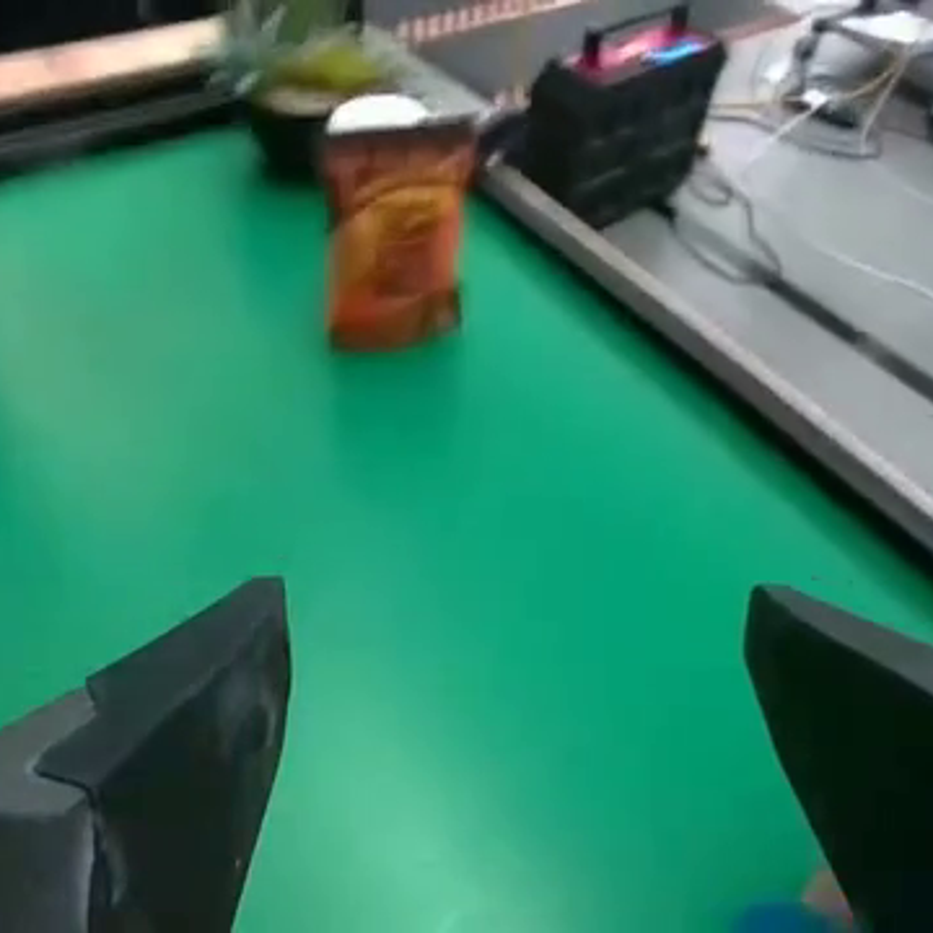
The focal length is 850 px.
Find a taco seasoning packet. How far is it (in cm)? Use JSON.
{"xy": [395, 151], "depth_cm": 39.0}
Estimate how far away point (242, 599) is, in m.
0.100
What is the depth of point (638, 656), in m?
0.361
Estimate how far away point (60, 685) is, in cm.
32.9
